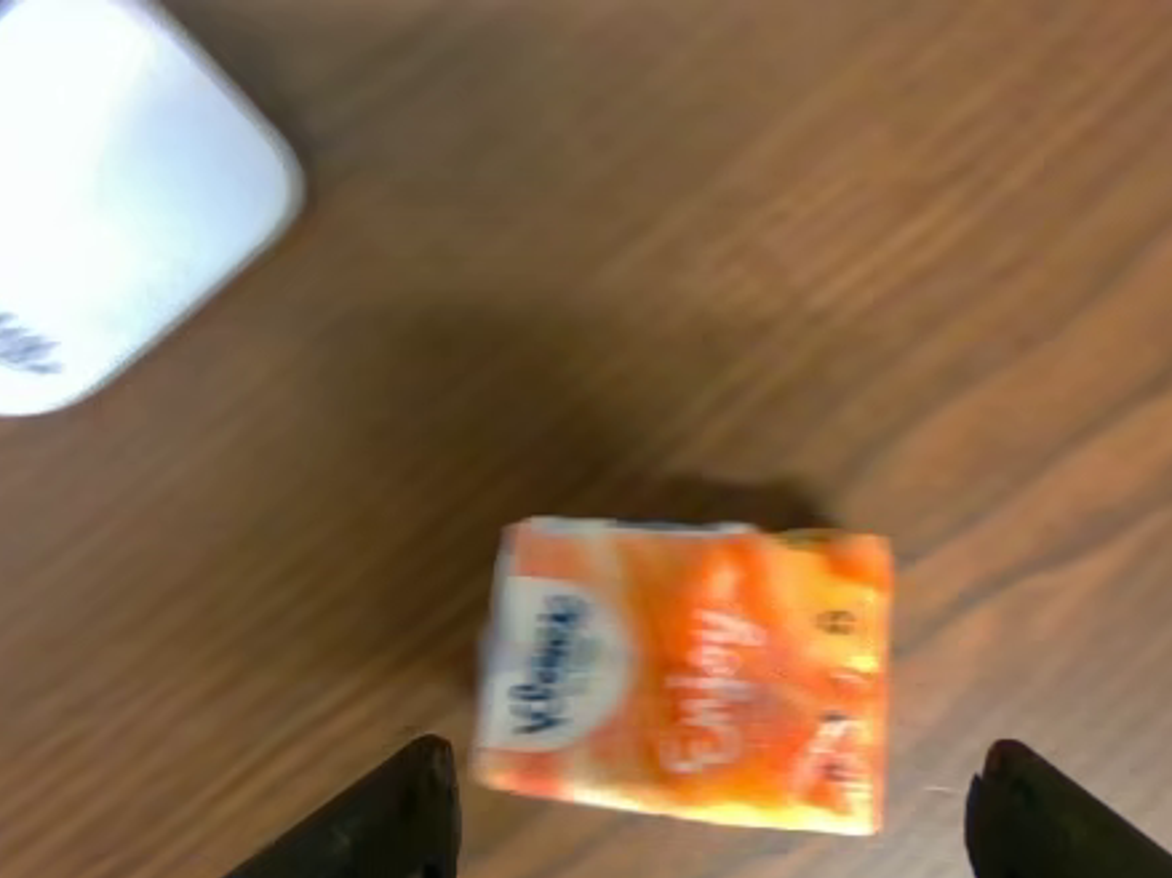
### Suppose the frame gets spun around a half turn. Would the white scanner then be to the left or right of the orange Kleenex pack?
Right

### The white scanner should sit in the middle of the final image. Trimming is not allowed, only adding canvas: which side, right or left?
Left

